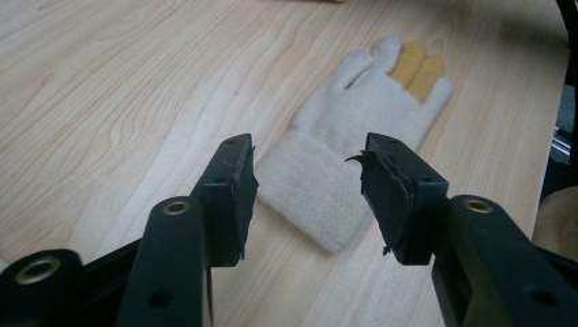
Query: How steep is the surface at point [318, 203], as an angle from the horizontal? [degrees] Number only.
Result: 4
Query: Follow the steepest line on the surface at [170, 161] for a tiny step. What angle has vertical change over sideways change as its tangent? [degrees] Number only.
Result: 0
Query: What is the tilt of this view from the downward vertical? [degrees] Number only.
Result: 28
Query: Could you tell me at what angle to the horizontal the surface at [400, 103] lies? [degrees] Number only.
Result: 20
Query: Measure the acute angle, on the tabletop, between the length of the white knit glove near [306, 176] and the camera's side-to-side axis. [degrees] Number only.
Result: 52
